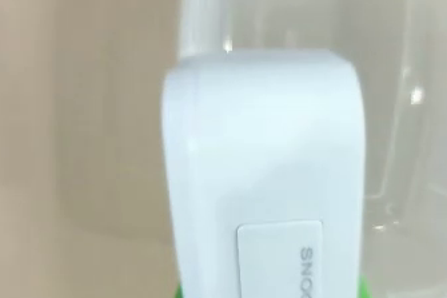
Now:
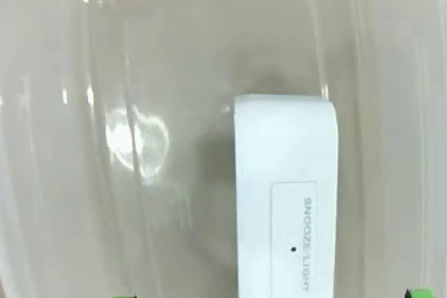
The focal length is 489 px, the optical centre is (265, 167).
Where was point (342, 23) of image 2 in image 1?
out of view
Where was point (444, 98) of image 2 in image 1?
out of view
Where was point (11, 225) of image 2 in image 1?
[203, 6]
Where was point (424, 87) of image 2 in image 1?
out of view
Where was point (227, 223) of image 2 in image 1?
hidden
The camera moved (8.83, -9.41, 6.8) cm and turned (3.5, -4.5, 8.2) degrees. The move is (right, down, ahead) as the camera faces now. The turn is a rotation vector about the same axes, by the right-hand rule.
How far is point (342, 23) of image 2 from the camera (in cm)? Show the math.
Same point in image 1: out of view, so can't triangulate
Depth ≈ 27.8 cm
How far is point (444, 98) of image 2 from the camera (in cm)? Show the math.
Same point in image 1: out of view, so can't triangulate
Depth ≈ 20.7 cm
